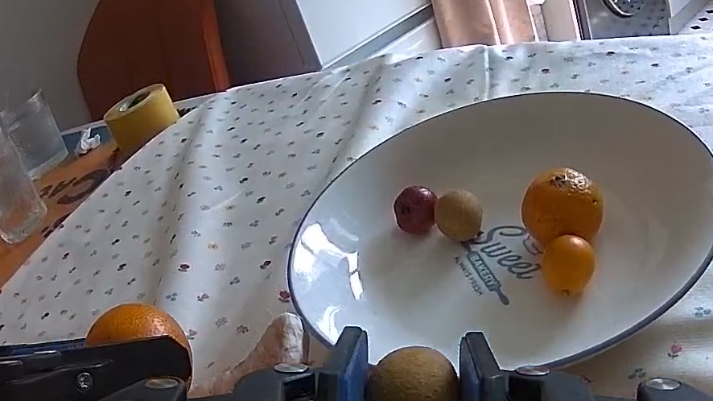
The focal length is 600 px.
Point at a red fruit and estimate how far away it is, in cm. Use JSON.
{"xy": [415, 202], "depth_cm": 32.2}
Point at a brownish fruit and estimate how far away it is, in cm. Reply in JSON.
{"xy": [410, 388], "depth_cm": 11.8}
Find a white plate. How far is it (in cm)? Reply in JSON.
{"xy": [410, 290], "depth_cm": 29.8}
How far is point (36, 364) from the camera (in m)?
0.124
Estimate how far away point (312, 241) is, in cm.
30.6
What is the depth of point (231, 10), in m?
1.201
